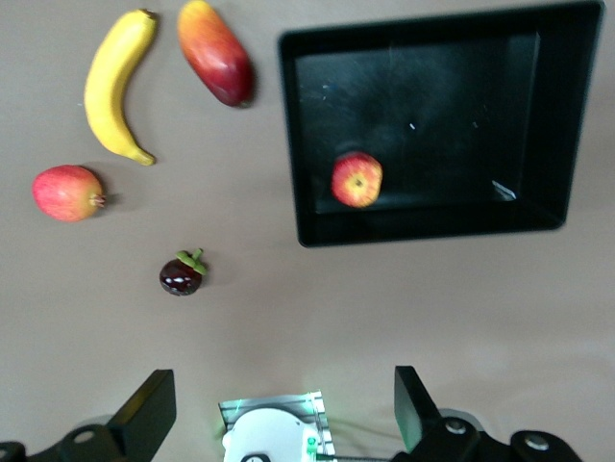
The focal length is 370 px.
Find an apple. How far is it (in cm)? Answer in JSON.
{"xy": [357, 172], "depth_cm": 46.1}
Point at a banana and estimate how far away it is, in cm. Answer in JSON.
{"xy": [129, 38], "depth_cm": 43.8}
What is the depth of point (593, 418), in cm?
68.9
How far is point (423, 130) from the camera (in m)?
0.501
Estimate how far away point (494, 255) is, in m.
0.569
